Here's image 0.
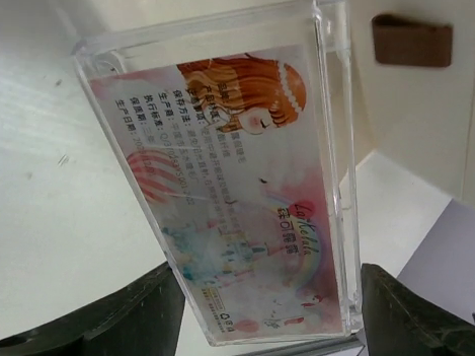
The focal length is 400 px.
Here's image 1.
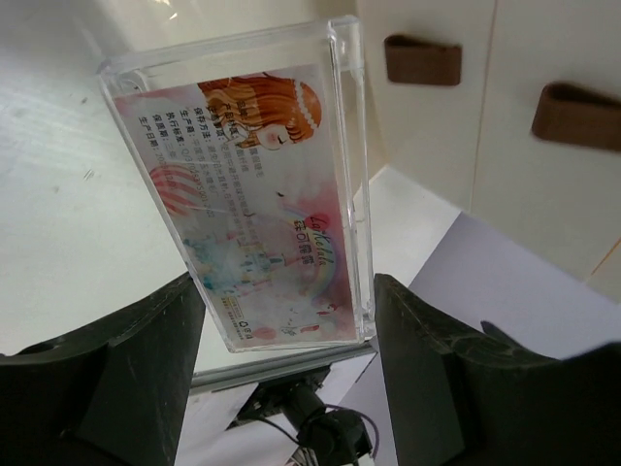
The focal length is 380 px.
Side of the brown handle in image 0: right.
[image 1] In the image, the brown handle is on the right.
